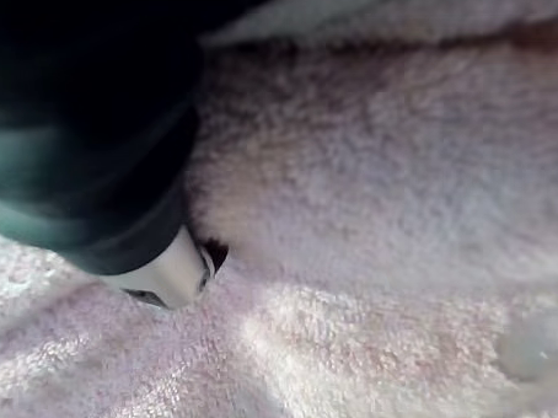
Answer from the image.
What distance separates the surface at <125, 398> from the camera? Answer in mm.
The depth is 104 mm.

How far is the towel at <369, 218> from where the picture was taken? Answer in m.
The depth is 0.106 m.

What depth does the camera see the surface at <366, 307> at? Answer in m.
0.109 m, roughly.

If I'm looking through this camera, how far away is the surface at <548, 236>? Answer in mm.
115 mm, roughly.

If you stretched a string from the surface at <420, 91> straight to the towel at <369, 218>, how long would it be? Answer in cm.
About 3.4 cm, straight-line.

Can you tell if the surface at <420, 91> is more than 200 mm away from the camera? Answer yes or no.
no

